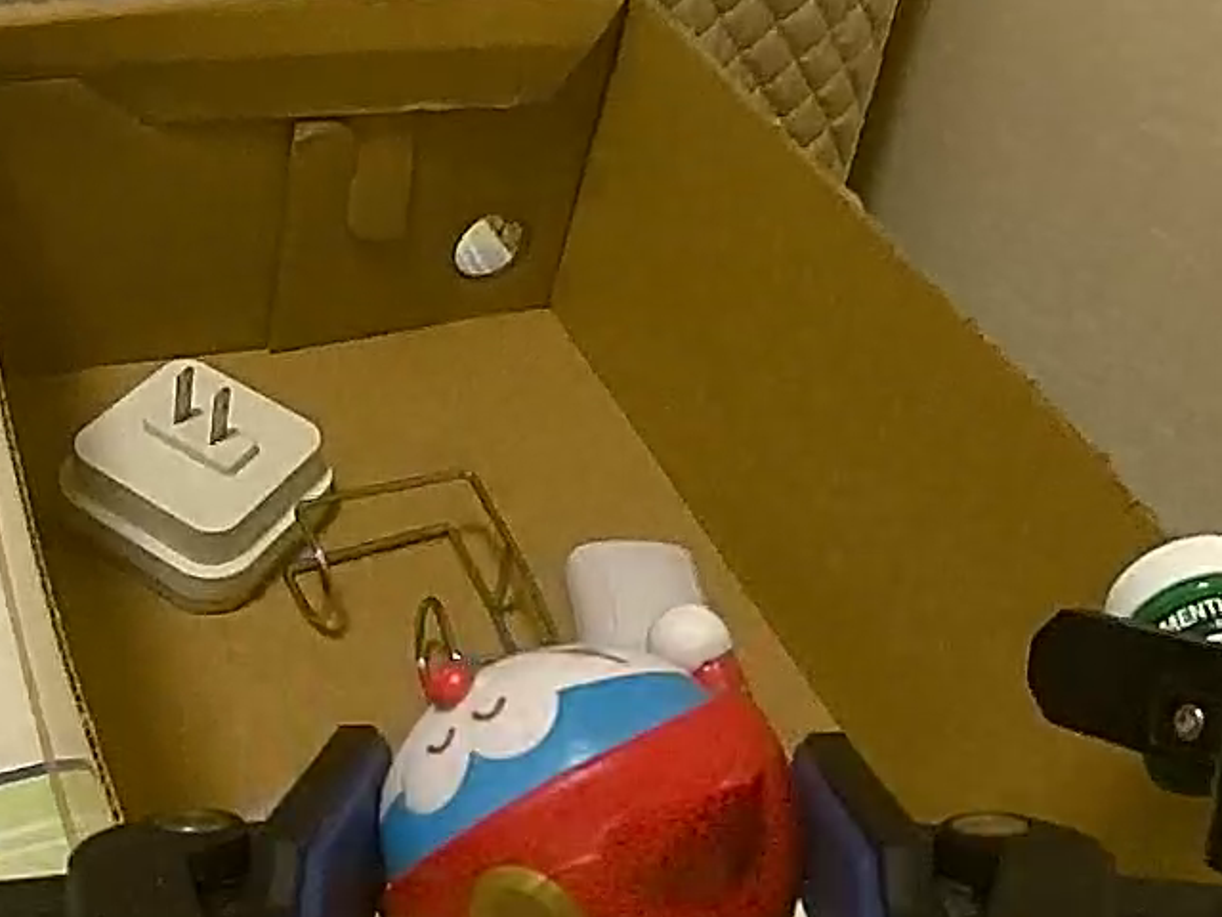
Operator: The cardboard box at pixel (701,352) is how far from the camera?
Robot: 43.4 cm
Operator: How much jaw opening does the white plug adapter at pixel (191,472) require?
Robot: 6.4 cm
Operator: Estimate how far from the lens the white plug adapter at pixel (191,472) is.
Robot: 37.4 cm
